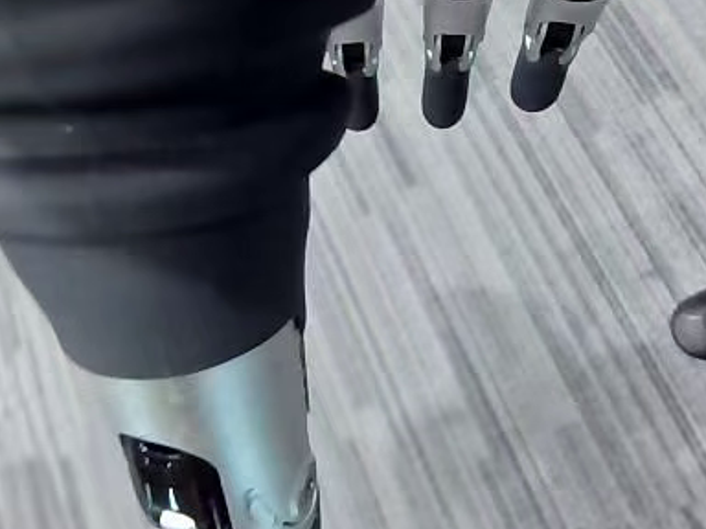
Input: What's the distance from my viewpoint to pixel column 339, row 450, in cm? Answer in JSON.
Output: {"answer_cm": 69.0}
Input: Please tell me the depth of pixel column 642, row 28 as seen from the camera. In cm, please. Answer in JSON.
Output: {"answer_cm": 59.5}
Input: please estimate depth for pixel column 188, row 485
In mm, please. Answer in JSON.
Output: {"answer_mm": 70}
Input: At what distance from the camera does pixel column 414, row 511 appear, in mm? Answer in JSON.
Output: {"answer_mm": 641}
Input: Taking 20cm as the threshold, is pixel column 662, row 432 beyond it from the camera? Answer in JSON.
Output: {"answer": true}
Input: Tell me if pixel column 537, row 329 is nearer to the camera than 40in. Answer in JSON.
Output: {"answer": true}
